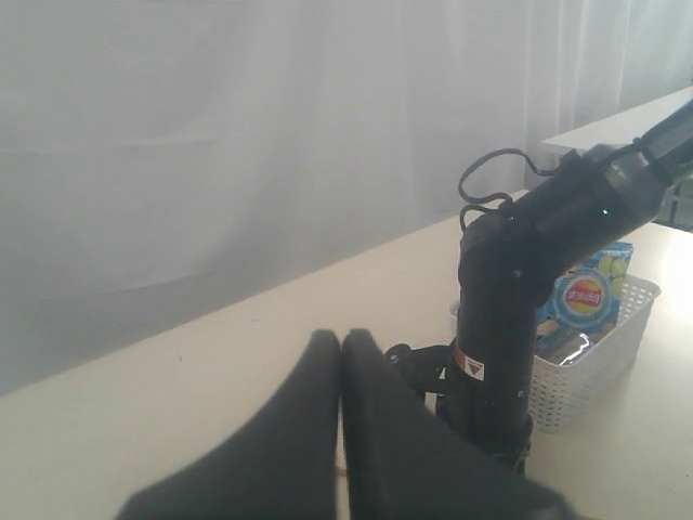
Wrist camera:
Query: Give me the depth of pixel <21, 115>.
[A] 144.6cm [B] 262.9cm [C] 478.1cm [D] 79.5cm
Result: D
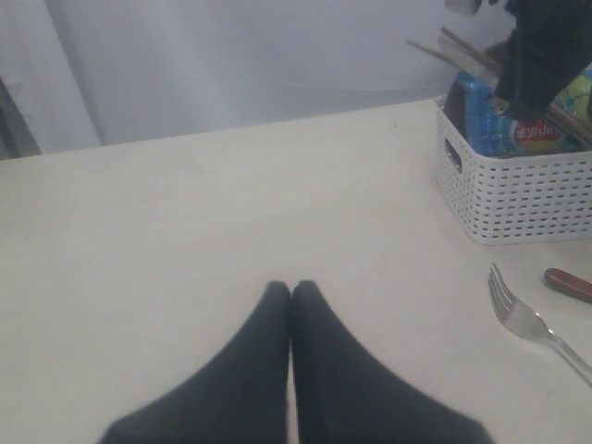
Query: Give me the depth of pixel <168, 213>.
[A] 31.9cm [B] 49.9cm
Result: B
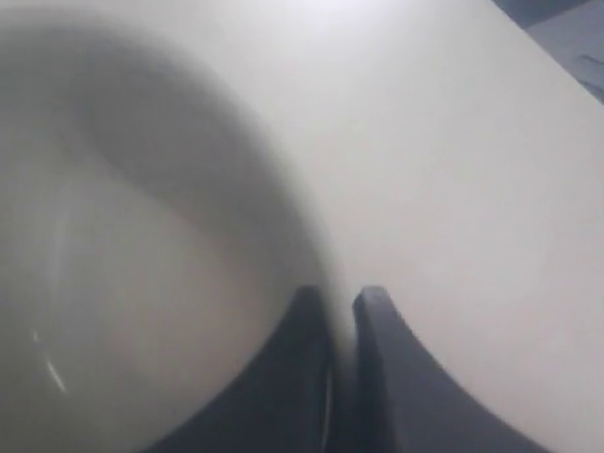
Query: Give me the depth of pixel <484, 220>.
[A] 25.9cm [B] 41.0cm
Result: B
